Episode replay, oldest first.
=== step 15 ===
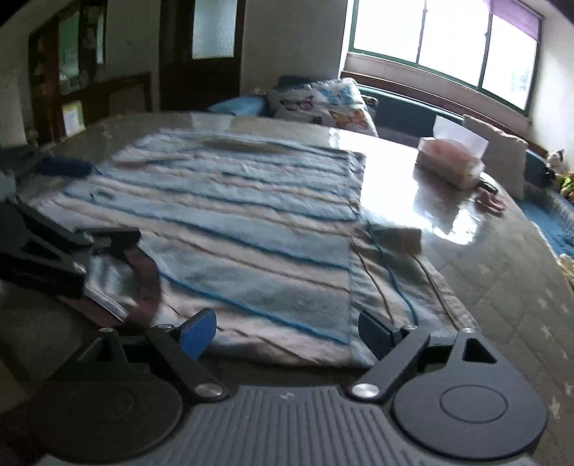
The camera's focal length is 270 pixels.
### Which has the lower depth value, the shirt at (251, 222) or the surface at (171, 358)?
surface at (171, 358)

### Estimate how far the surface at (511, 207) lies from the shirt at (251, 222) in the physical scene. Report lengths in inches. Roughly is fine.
21

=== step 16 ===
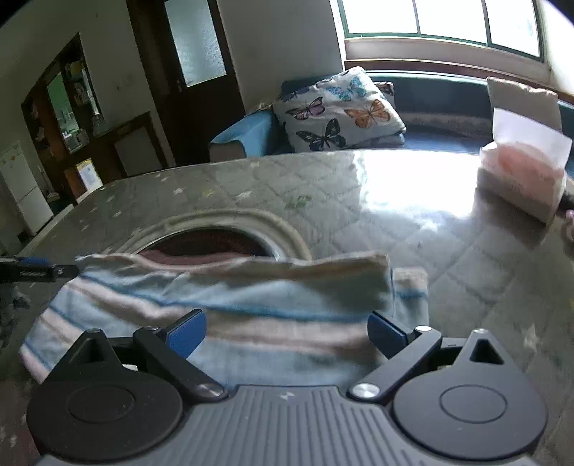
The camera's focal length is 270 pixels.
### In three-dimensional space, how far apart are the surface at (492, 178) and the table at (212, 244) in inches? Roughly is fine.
14

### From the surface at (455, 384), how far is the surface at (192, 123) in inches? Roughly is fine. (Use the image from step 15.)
27

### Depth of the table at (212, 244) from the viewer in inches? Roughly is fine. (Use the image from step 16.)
12

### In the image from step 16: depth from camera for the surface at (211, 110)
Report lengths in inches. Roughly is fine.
81

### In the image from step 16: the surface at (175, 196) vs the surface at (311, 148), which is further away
surface at (311, 148)

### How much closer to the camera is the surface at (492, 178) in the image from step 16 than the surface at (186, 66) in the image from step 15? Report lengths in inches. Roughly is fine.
69

